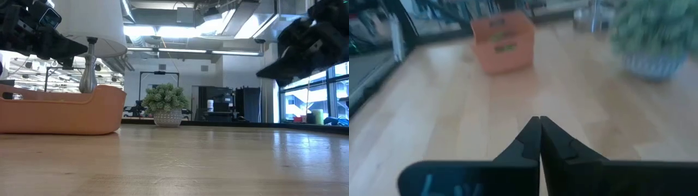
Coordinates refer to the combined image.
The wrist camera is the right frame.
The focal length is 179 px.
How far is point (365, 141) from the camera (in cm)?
29.2
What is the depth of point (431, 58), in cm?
53.5
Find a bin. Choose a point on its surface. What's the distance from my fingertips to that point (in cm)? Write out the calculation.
Where the fingertips would meet: at (541, 128), depth ≈ 10.9 cm
Bin: at (502, 43), depth ≈ 35.4 cm
Ahead = object depth - fingertip depth = 35.4 - 10.9 = 24.5 cm
Right of the fingertips ≈ -5.2 cm
Down from the fingertips ≈ -12.7 cm
Straight-line distance = sqrt(ahead^2 + right^2 + down^2) = sqrt(24.5^2 + (-5.2)^2 + (-12.7)^2) = 28.1 cm
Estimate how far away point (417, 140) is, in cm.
28.0
